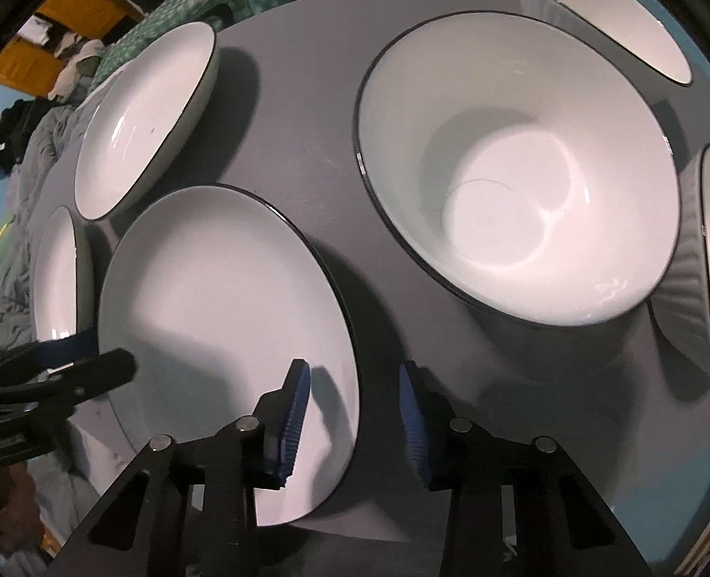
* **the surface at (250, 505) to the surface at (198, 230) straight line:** 0.144 m
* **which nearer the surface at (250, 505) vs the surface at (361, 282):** the surface at (250, 505)
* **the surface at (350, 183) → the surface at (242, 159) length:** 0.078 m
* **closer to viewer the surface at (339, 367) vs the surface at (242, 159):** the surface at (339, 367)
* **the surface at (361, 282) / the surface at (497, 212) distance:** 0.077 m
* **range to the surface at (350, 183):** 0.152 m
